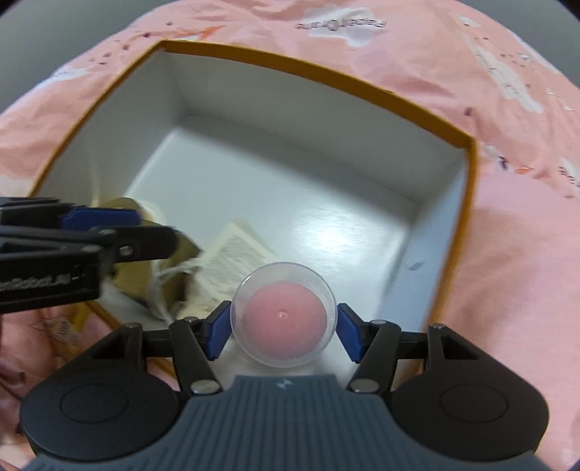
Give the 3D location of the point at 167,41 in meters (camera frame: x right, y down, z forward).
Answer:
(-0.114, -0.197, 0.191)

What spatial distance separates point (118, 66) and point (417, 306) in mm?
501

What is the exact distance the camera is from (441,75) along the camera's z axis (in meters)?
0.296

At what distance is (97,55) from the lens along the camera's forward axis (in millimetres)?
331

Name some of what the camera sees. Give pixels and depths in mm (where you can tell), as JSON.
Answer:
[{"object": "orange-rimmed box", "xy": [326, 78], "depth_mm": 174}, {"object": "box floor", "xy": [290, 188], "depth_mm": 265}, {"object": "small brown carton", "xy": [136, 277], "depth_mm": 179}, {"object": "white labelled carton", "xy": [237, 254], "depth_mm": 218}, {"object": "clear plastic cup", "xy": [285, 290]}]

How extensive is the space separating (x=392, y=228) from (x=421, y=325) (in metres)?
0.134

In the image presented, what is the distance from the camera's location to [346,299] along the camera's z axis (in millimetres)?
233

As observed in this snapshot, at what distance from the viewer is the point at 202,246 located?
0.249m

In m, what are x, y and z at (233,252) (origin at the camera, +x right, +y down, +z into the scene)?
(-0.041, 0.007, 0.218)

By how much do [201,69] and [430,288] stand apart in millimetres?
268

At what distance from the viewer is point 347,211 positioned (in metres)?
0.256

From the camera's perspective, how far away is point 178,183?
0.886 feet

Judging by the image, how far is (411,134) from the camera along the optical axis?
0.182 m

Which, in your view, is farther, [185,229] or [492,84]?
[492,84]

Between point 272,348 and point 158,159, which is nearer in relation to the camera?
point 272,348

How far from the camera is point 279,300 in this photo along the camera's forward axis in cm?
12.5

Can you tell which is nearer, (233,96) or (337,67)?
(233,96)

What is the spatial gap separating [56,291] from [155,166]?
0.814ft
